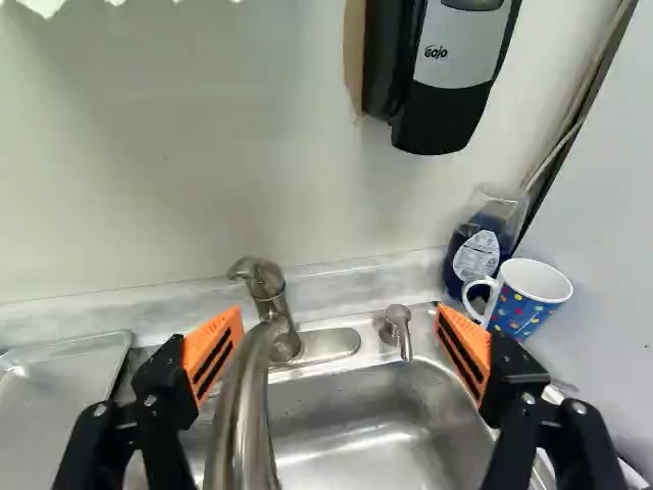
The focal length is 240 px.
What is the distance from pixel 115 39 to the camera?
222 millimetres

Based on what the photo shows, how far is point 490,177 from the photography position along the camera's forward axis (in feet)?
1.301

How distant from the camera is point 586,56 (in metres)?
0.294

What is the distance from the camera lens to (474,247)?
0.388 metres

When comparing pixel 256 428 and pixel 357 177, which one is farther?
pixel 357 177

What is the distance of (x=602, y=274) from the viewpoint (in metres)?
0.300

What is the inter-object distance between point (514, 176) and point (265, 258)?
0.443 meters

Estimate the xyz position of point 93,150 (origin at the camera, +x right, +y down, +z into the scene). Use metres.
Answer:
(-0.282, -0.122, 0.275)

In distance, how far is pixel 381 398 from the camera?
1.469 feet

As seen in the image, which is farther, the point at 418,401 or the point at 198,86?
the point at 418,401

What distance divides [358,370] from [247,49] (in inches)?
17.71

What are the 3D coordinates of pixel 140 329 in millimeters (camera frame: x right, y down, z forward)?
(-348, 131, 427)

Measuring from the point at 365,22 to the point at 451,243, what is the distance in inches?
13.13

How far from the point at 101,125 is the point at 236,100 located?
151 mm

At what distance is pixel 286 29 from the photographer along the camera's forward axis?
244 mm

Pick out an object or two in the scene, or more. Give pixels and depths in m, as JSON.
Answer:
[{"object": "soap dispenser", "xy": [444, 71], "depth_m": 0.210}, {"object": "blue dotted mug", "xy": [525, 295], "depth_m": 0.323}, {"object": "faucet spout", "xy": [245, 418], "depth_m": 0.172}]

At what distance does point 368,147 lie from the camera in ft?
1.101

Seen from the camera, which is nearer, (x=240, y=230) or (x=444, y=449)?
(x=240, y=230)
